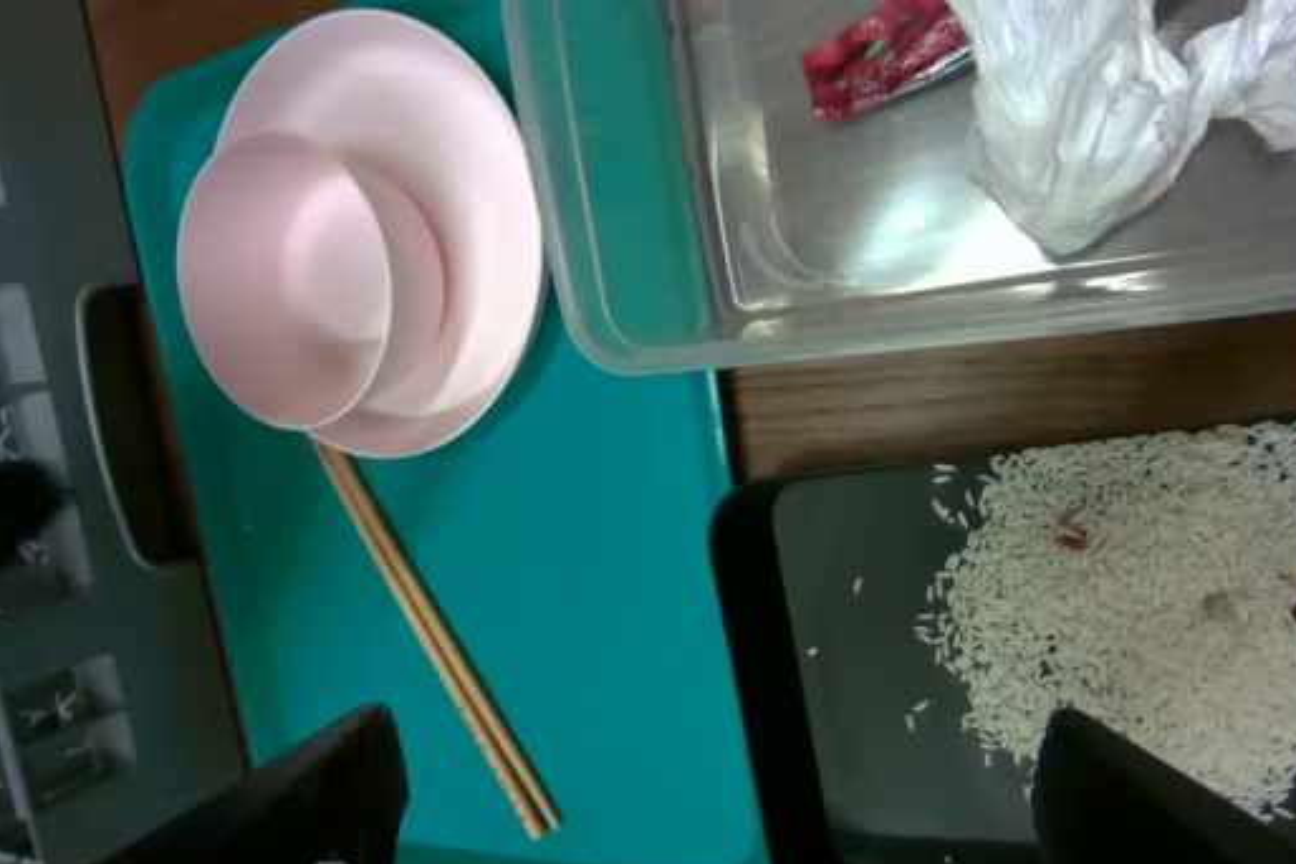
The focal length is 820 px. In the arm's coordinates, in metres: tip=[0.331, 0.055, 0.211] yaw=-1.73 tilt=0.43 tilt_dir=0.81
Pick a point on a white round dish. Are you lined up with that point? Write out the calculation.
White round dish: pixel (365, 84)
Going straight down, the gripper lands at: (934, 442)
Offset right in the image: about -0.251 m
Offset up in the image: about 0.142 m
Image right, in the arm's axes = (cos(yaw), sin(yaw)) = (cos(-1.73), sin(-1.73)) = (-0.159, -0.987)
Image up, in the arm's axes = (-sin(yaw), cos(yaw)) = (0.987, -0.159)
Move = offset right * image right + offset up * image up = -0.251 * (-0.159, -0.987) + 0.142 * (0.987, -0.159) = (0.180, 0.225) m
New position = tip + move = (0.331, 0.055) + (0.180, 0.225) = (0.511, 0.280) m
Distance to move = sqrt(0.180^2 + 0.225^2) = 0.288 m
Lined up (within 0.02 m)? 0.288 >= 0.02, so no
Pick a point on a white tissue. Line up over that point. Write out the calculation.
White tissue: pixel (1095, 102)
Going straight down, the gripper lands at: (934, 442)
Offset right in the image: about 0.041 m
Offset up in the image: about 0.102 m
Image right, in the arm's axes = (cos(yaw), sin(yaw)) = (cos(-1.73), sin(-1.73)) = (-0.159, -0.987)
Image up, in the arm's axes = (-sin(yaw), cos(yaw)) = (0.987, -0.159)
Move = offset right * image right + offset up * image up = 0.041 * (-0.159, -0.987) + 0.102 * (0.987, -0.159) = (0.094, -0.057) m
New position = tip + move = (0.331, 0.055) + (0.094, -0.057) = (0.425, -0.002) m
Distance to move = sqrt(0.094^2 + (-0.057)^2) = 0.110 m
Lined up to begin with (within 0.02 m)? 0.110 >= 0.02, so no
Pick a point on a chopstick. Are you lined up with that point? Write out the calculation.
Chopstick: pixel (506, 759)
Going straight down, the gripper lands at: (934, 442)
Offset right in the image: about -0.189 m
Offset up in the image: about -0.167 m
Image right, in the arm's axes = (cos(yaw), sin(yaw)) = (cos(-1.73), sin(-1.73)) = (-0.159, -0.987)
Image up, in the arm's axes = (-sin(yaw), cos(yaw)) = (0.987, -0.159)
Move = offset right * image right + offset up * image up = -0.189 * (-0.159, -0.987) + (-0.167) * (0.987, -0.159) = (-0.135, 0.213) m
New position = tip + move = (0.331, 0.055) + (-0.135, 0.213) = (0.196, 0.268) m
Distance to move = sqrt((-0.135)^2 + 0.213^2) = 0.252 m
Lined up (within 0.02 m)? 0.252 >= 0.02, so no
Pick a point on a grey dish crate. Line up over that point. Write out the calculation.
Grey dish crate: pixel (74, 706)
Going straight down, the gripper lands at: (934, 442)
Offset right in the image: about -0.396 m
Offset up in the image: about -0.150 m
Image right, in the arm's axes = (cos(yaw), sin(yaw)) = (cos(-1.73), sin(-1.73)) = (-0.159, -0.987)
Image up, in the arm's axes = (-sin(yaw), cos(yaw)) = (0.987, -0.159)
Move = offset right * image right + offset up * image up = -0.396 * (-0.159, -0.987) + (-0.150) * (0.987, -0.159) = (-0.085, 0.415) m
New position = tip + move = (0.331, 0.055) + (-0.085, 0.415) = (0.246, 0.470) m
Distance to move = sqrt((-0.085)^2 + 0.415^2) = 0.424 m
Lined up to begin with (within 0.02 m)? 0.424 >= 0.02, so no
